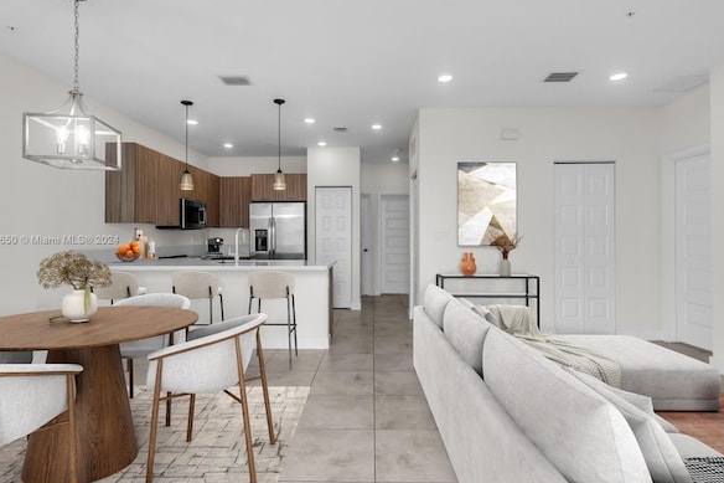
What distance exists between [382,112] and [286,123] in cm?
135

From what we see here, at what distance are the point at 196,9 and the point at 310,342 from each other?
10.7 ft

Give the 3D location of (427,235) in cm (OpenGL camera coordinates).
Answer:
(82, 8, -500)

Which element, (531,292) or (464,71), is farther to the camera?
(531,292)

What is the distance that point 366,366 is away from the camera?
3.76 metres

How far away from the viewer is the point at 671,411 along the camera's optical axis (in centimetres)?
272

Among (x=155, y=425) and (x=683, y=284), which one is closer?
(x=155, y=425)

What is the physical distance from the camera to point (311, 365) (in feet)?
12.5

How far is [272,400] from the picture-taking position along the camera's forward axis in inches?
117

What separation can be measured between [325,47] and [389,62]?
63cm

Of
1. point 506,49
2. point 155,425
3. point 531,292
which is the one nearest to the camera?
point 155,425

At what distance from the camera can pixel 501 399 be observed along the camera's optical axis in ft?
4.82

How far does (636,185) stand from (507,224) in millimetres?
1648

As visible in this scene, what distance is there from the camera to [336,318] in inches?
241

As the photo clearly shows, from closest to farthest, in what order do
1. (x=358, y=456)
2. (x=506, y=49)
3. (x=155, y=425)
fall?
(x=155, y=425)
(x=358, y=456)
(x=506, y=49)

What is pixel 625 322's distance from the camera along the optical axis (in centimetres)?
497

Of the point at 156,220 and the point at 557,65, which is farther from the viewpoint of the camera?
the point at 156,220

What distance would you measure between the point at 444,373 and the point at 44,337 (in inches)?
75.9

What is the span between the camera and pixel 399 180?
8.35 m

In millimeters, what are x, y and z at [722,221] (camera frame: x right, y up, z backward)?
(3297, 182, -3671)

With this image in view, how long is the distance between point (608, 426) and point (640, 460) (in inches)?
4.7

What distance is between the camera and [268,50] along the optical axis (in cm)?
330

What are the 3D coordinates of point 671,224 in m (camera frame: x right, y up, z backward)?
(3.71, 0.21, -4.81)
